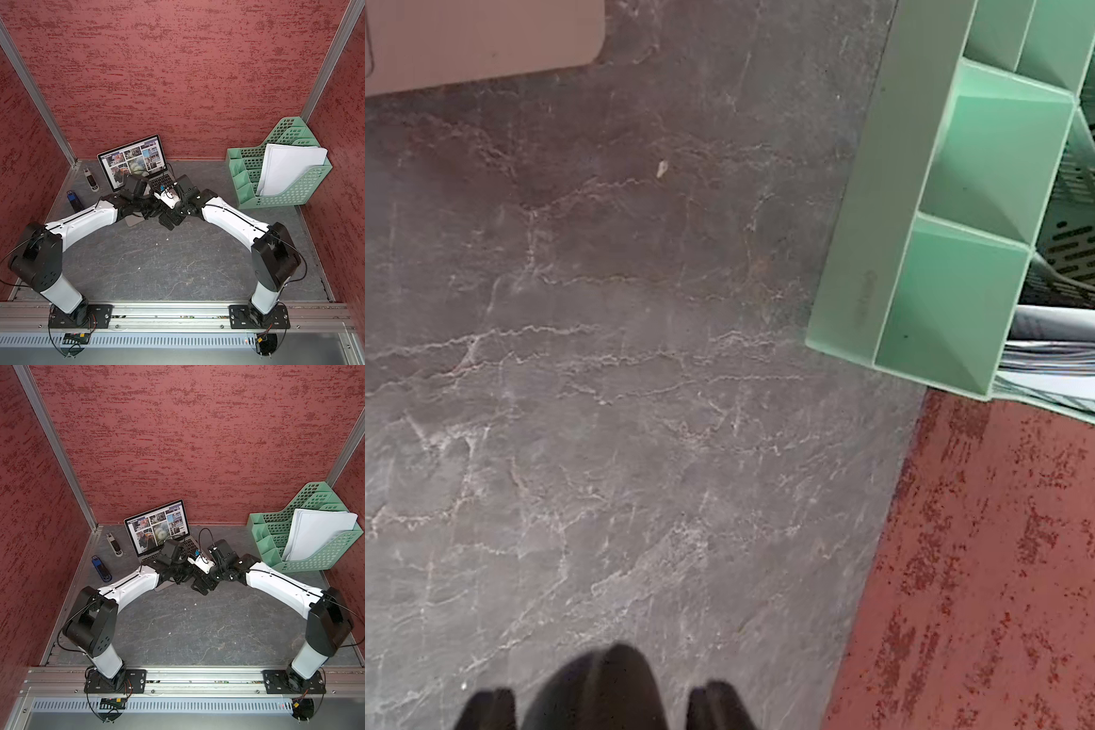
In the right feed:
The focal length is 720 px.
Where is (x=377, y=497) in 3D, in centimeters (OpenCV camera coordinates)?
(-10.9, 3.8, 20.7)

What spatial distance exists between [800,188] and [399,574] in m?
0.261

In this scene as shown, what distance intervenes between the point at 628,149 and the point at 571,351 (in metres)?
0.074

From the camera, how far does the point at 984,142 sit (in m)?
0.448

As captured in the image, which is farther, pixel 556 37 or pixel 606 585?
pixel 606 585

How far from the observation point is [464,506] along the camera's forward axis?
0.783 ft

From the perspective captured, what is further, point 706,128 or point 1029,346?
point 1029,346

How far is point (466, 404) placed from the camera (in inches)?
8.91

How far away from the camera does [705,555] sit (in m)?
0.403

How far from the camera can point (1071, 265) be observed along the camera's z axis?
666 millimetres

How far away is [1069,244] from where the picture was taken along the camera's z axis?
667mm

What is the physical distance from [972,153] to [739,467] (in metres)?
0.223

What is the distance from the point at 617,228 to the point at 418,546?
0.415ft

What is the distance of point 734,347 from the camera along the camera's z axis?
368 millimetres

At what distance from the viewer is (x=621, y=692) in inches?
3.69

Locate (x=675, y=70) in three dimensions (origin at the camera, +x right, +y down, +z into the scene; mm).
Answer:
(-23, -106, 270)

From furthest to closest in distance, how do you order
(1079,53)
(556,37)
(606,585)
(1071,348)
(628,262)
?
(1071,348)
(1079,53)
(606,585)
(628,262)
(556,37)

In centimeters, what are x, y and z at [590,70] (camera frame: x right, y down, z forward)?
(-4.8, -9.3, 23.2)

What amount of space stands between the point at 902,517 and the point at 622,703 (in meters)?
0.647

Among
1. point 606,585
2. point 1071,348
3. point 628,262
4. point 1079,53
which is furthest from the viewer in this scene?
point 1071,348

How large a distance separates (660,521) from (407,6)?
0.247m

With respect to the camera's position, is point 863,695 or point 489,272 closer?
point 489,272

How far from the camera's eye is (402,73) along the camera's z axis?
0.167 m
